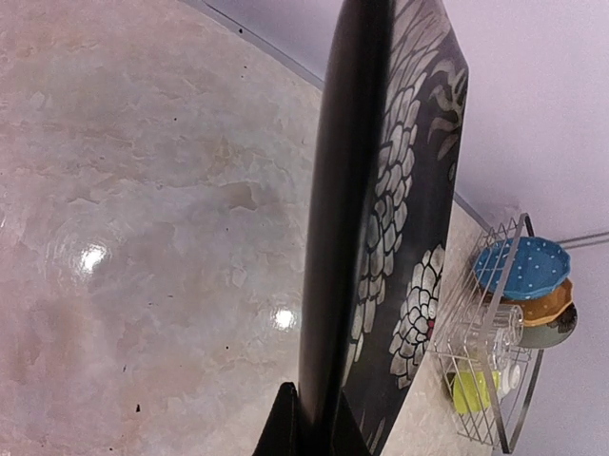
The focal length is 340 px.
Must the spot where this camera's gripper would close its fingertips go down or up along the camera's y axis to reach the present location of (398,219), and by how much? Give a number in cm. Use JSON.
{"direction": "up", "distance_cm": 5.5}

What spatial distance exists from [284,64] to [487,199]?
505mm

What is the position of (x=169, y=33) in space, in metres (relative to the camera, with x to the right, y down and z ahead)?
(-0.144, -0.208, 0.297)

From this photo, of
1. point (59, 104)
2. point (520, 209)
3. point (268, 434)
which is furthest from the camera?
point (520, 209)

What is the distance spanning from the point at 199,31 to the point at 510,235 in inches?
28.55

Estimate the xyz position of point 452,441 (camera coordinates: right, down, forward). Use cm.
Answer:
(27.6, 39.9, 50.1)

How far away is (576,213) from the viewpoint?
23.61 inches

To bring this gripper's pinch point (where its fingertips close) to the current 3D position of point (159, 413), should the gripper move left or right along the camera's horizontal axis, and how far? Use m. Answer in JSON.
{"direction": "left", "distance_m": 0.123}

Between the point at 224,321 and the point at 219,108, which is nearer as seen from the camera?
the point at 224,321

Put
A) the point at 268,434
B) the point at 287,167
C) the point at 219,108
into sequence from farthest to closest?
the point at 287,167, the point at 219,108, the point at 268,434

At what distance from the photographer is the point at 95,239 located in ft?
0.756

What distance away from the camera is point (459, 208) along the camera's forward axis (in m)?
0.623

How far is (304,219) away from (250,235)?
7.1 cm

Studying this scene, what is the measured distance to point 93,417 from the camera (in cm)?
19.8

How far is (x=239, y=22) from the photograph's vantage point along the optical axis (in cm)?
37.9

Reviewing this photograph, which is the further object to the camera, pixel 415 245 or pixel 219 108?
pixel 219 108

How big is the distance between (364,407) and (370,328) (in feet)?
0.152

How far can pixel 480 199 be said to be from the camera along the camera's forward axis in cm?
65.8

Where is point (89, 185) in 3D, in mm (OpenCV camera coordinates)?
(-175, -35, 233)

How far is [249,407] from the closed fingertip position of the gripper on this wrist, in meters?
0.231

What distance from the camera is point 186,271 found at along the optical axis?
0.904ft

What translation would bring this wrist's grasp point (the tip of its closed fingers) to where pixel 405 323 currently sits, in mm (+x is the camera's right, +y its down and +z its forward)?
(60, 7, 101)

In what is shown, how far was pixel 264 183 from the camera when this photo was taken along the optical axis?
1.123ft

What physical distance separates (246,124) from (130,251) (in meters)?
0.178

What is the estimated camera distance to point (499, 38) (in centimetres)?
31.5

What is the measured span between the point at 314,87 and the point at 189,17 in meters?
0.185

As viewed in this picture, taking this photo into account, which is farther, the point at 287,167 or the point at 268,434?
the point at 287,167
